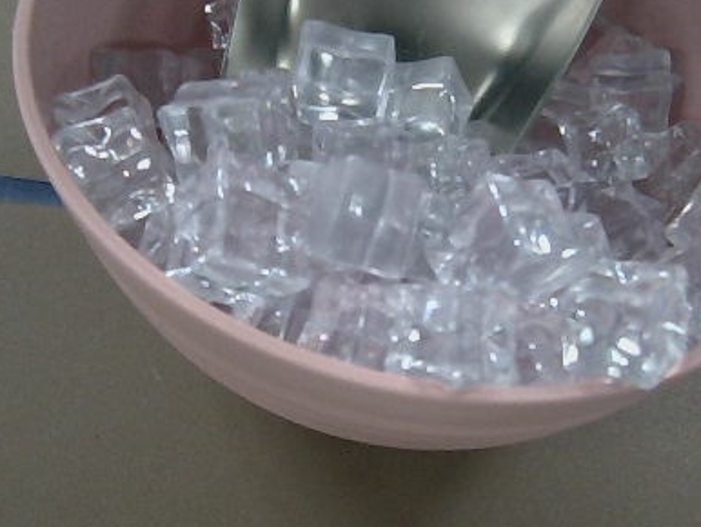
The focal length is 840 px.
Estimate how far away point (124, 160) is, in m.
0.215
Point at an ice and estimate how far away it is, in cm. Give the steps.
Location: (345, 66)
Opposite edges: (295, 68), (390, 87)
Apparent size = √((390 - 295)² + (87 - 68)²) = 97 px
Physical size ≈ 2.7 cm
Depth = focal length × physical size / apparent size = 840 × 2.7 / 97 = 23.4 cm
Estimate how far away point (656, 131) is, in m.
0.259
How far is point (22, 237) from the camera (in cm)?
28.1
